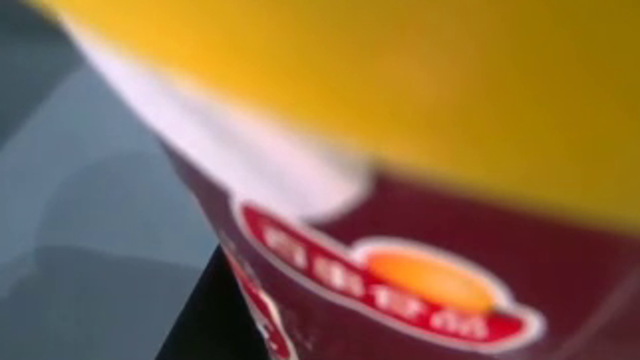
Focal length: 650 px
Prompt: Quick one: depth of point <56, 120>? Answer in a sentence.
Response: The camera is 31.7 centimeters from point <56, 120>.

Prompt: What's the depth of point <98, 203> in this frame? Answer in a sentence.
Response: The depth is 29.5 centimeters.

Prompt: Give me the range from the camera to point <160, 221>. Tell me briefly.
Response: Approximately 29.5 centimeters.

Prompt: Let me know the depth of point <42, 293>. Tell me briefly.
Response: Roughly 27.0 centimeters from the viewpoint.

Prompt: Work out how far point <130, 217> is from the camera's viewpoint. Tell me briefly.
Response: 29.4 centimeters from the camera.

